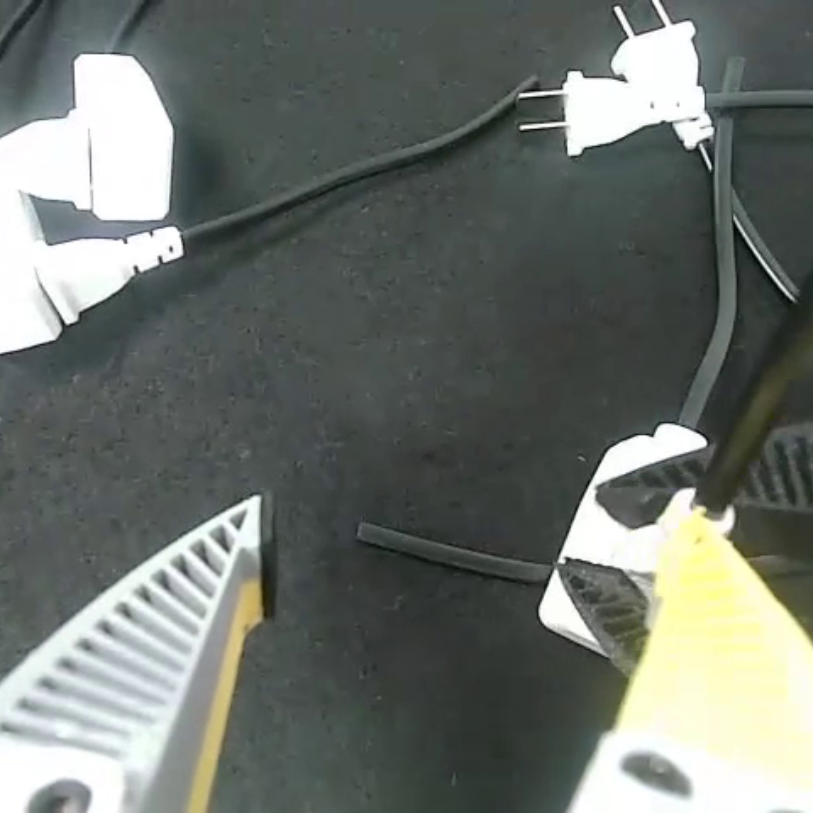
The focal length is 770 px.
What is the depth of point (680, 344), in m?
0.21
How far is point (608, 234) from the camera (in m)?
0.23
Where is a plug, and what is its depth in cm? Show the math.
Position in the image: (607, 110)
Endpoints: (569, 74), (599, 144)
Size in the image = √((599 − 569)² + (144 − 74)²) = 76 px
Real size ≈ 2.4 cm
Distance = focal length × real size / size in the image = 770 × 2.4 / 76 = 24.3 cm
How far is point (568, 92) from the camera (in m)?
0.24
